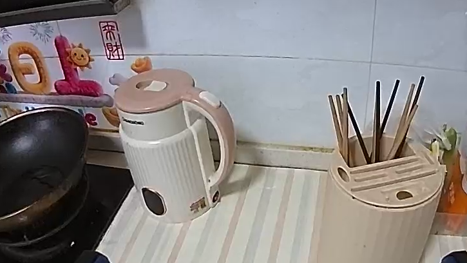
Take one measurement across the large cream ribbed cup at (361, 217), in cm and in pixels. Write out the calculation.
Physical size ≈ 14.1 cm
Edges: (321, 210), (430, 231)
Size in the image = sqrt((430 - 321)^2 + (231 - 210)^2) = 111 px
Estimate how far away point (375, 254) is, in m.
0.46
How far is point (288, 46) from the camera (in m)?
0.64
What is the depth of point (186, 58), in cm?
68.5
